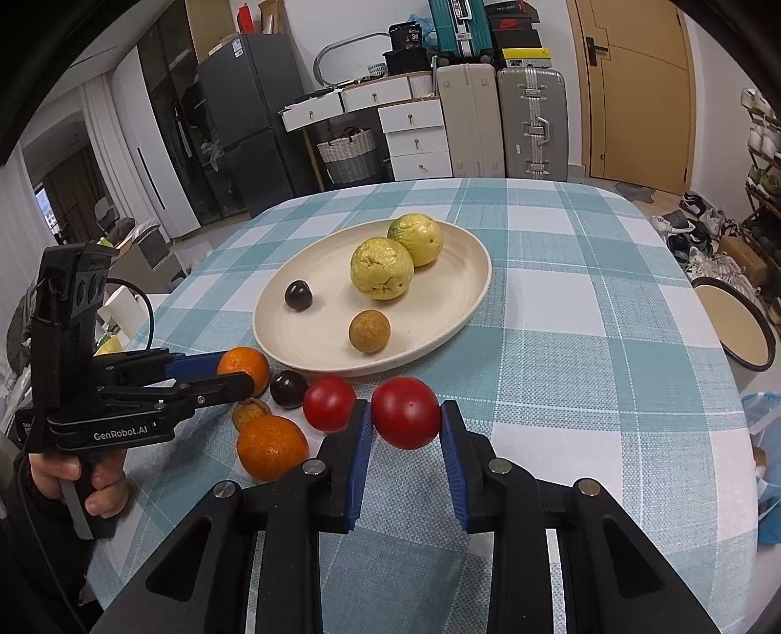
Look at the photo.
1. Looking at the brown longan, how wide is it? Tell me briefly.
roughly 0.028 metres
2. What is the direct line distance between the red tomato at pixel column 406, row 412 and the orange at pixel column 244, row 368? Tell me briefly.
0.131 metres
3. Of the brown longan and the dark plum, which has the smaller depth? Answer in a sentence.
The brown longan is nearer.
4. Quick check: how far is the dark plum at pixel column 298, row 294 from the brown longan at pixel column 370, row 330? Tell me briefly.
0.095 metres or so.
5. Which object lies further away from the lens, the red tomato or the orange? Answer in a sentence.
The orange is deeper.
